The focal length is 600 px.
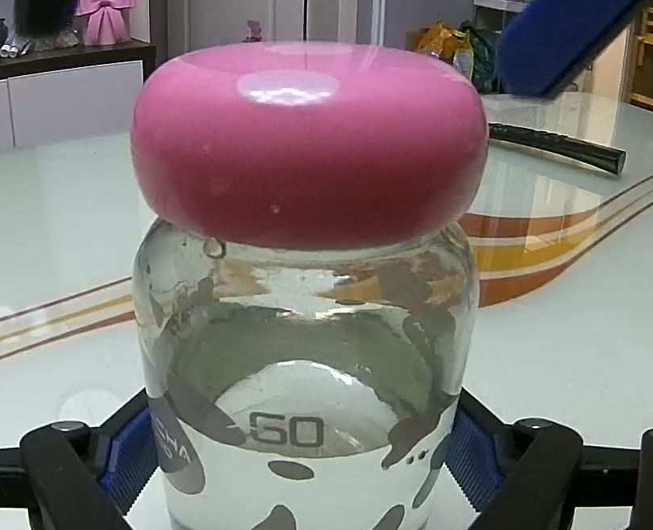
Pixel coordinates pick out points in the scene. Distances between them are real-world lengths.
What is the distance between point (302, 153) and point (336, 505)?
0.063 m

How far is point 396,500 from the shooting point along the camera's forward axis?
0.106 meters

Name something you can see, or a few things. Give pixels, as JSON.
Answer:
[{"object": "glass bottle", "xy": [304, 392]}]

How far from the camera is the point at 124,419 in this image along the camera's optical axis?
11.0 cm

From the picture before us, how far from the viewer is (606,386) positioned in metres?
0.232

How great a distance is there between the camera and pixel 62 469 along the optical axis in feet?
0.260

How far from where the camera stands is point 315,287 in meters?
0.086

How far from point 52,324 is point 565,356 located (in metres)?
0.234

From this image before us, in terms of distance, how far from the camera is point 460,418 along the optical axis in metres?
0.115

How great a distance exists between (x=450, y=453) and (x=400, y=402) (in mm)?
30

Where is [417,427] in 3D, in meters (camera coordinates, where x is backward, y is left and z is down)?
(-0.100, -0.016, 0.028)

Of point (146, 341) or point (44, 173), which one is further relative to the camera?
point (44, 173)

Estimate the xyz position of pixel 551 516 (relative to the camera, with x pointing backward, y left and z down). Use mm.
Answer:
(-71, -30, 34)

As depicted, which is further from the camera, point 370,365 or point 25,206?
point 25,206

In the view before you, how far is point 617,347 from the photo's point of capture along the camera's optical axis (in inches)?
10.15

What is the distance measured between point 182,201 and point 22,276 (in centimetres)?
25.8

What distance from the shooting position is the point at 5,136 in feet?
4.499

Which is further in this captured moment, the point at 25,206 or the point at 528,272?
the point at 25,206
